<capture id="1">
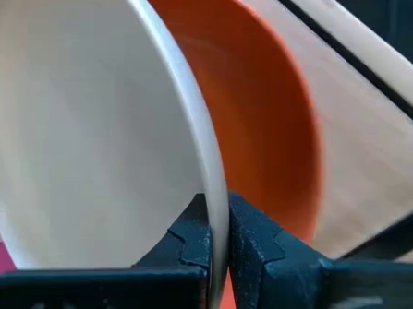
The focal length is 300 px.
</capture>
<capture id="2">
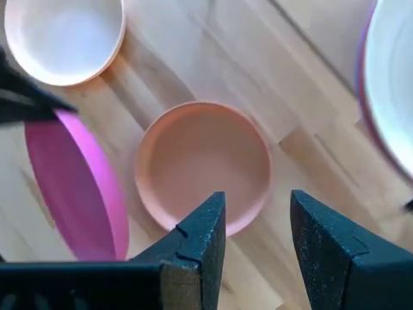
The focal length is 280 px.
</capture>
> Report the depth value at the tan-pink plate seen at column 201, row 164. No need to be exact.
Somewhere near 39cm.
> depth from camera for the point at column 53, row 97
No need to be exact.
That's 25cm.
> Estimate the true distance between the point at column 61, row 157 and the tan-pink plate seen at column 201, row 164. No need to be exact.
That's roughly 17cm.
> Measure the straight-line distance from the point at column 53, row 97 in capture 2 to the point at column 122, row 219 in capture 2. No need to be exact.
Roughly 12cm.
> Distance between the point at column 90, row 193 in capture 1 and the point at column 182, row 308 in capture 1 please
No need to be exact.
Around 13cm, point to point.
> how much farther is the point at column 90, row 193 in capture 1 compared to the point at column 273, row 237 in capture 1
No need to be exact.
Around 8cm deeper.
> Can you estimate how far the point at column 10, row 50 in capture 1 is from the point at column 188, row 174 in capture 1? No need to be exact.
Around 13cm, point to point.
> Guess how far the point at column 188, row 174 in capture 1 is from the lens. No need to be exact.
Maybe 11cm.
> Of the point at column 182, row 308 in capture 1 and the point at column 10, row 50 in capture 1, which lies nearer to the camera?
The point at column 182, row 308 in capture 1 is closer.
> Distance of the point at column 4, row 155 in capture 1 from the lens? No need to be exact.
18cm or so.
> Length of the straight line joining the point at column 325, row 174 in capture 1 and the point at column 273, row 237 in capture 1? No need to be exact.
It comes to 10cm.
